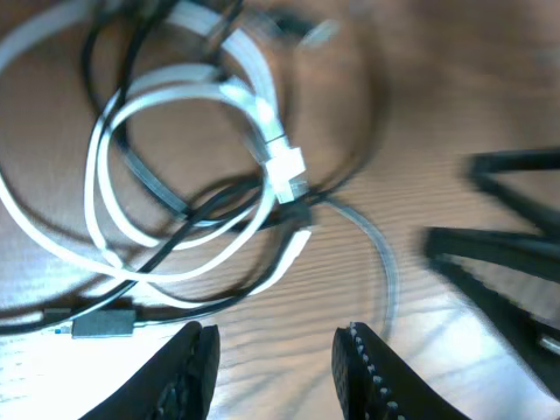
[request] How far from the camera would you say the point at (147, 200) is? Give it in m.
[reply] 0.185 meters
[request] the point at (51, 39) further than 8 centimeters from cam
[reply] yes
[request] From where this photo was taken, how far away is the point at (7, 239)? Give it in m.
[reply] 0.157 meters
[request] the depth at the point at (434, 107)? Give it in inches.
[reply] 11.0 inches
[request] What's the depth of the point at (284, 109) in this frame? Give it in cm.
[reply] 21.6 centimeters
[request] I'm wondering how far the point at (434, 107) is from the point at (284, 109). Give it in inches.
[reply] 5.1 inches
